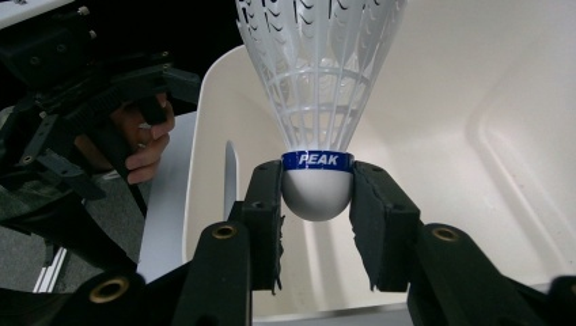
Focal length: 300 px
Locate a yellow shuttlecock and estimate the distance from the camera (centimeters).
I can't answer that: there isn't a yellow shuttlecock in the photo.
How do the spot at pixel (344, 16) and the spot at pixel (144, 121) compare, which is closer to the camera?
Pretty sure it's the spot at pixel (344, 16).
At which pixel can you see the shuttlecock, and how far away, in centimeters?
(317, 102), 8.7 centimetres
